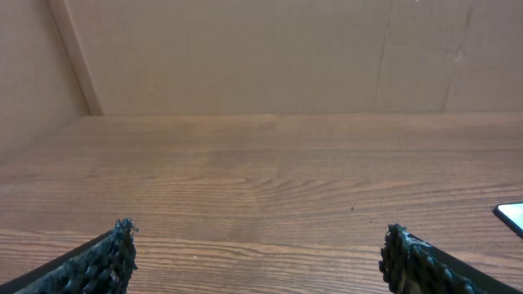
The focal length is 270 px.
left/right distance from the fingertips to the phone
Measure in inches. Answer: 11.4 inches to the right, roughly.
Would the gripper still be short of the phone after advancing 10 inches in the direction it points? True or false? Answer: False.
